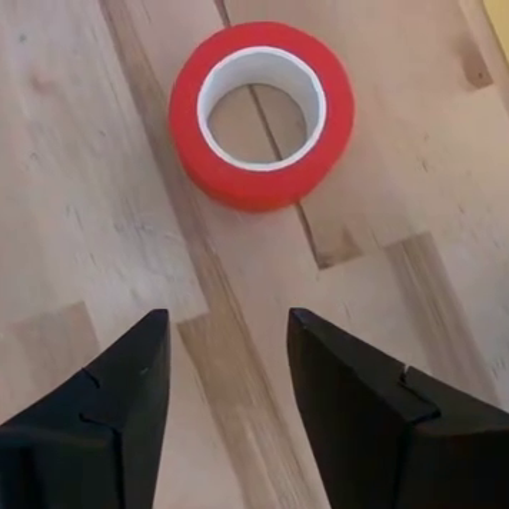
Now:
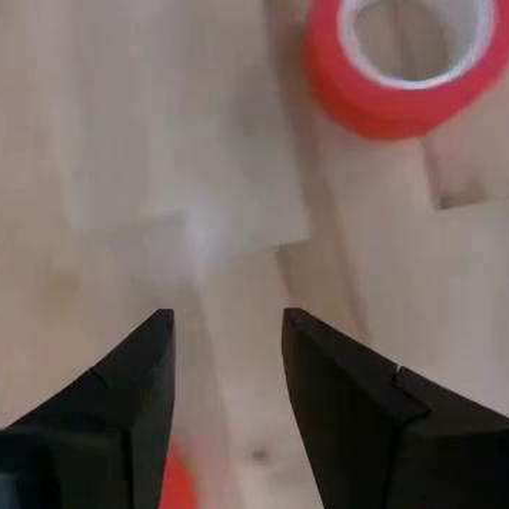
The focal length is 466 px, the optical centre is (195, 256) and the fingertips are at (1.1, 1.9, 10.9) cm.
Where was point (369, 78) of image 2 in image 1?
[231, 166]
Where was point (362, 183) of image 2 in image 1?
[249, 253]
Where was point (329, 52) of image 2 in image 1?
[190, 148]
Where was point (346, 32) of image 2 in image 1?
[204, 128]
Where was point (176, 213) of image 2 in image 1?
[78, 302]
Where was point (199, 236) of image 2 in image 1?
[103, 321]
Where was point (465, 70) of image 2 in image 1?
[312, 149]
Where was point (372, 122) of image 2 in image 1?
[244, 202]
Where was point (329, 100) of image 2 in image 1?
[204, 185]
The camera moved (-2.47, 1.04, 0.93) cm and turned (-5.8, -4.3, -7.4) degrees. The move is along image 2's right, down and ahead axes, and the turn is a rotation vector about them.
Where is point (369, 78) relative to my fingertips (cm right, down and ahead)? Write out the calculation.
Match in image 1: (231, 166)
Lens distortion: small
Corrected for the turn = (231, 166) rotated by (5.8, 4.3, 7.4) degrees = (283, 123)
Shift in x = 283 - 369 = -86 px
Pixels from centre = 283 - 195 = 88 px
Depth = (focal length × move right - pixels from centre × move ahead) / shift = (466 × (-2.47) - 88 × 0.93) / (-86) = (-1151.02 - 81.84) / (-86) = -1232.86 / (-86) = 14.3 cm
Right of the camera = (x - centre x) × depth / focal length = (369 - 195) × 14.3 / 466 = 5.3 cm
Down from the camera = (y - centre y) × depth / focal length = (78 - 256) × 14.3 / 466 = -5.5 cm
From the fingertips = (right, down, depth) - fingertips = (5.3, -5.5, 14.3) - (1.1, 1.9, 10.9) = (4.2, -7.4, 3.4) cm
Is that point where the fingertips would close? no
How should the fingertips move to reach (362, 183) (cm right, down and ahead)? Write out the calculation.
Match in image 1: (249, 253)
Lens distortion: small
Corrected for the turn = (249, 253) rotated by (5.8, 4.3, 7.4) degrees = (288, 215)
Shift in x = 288 - 362 = -74 px
Pixels from centre = 288 - 195 = 93 px
Depth = (focal length × move right - pixels from centre × move ahead) / shift = (466 × (-2.47) - 93 × 0.93) / (-74) = (-1151.02 - 86.49) / (-74) = -1237.51 / (-74) = 16.7 cm
Right of the camera = (x - centre x) × depth / focal length = (362 - 195) × 16.7 / 466 = 6.0 cm
Down from the camera = (y - centre y) × depth / focal length = (183 - 256) × 16.7 / 466 = -2.6 cm
From the fingertips = (right, down, depth) - fingertips = (6.0, -2.6, 16.7) - (1.1, 1.9, 10.9) = (4.9, -4.5, 5.8) cm
Is that point where the fingertips would close? no
